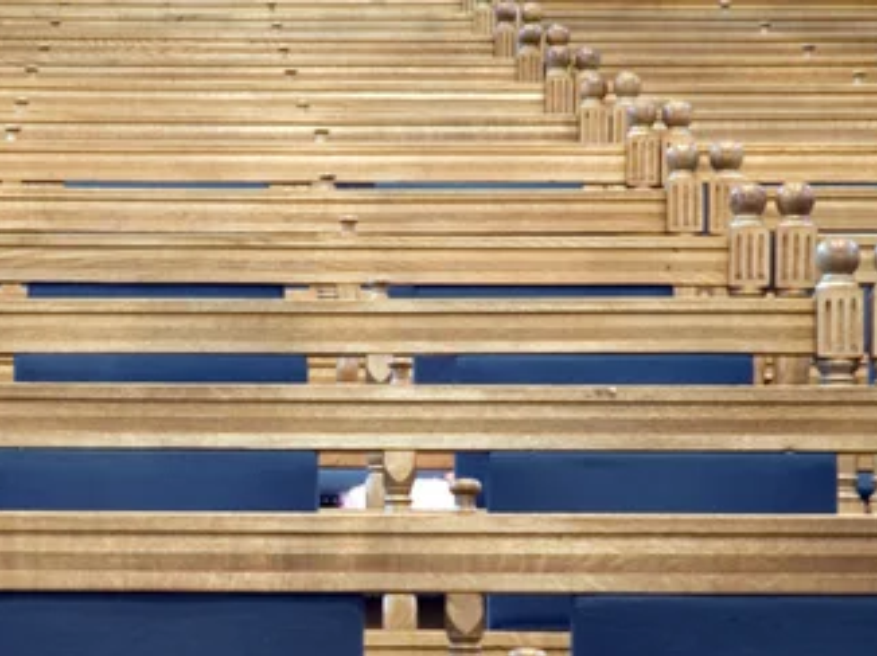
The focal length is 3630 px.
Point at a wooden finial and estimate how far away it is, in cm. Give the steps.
Position in the image: (837, 313)
Edges: (837, 237), (840, 385)
Span in pixels = √((840 − 837)² + (385 − 237)²) = 148 px
Physical span ≈ 19.3 cm
Depth = focal length × physical span ÷ span in pixels = 3630 × 19.3 ÷ 148 = 473.4 cm
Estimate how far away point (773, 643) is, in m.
3.51
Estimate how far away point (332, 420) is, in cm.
424.9
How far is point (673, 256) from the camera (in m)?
5.45
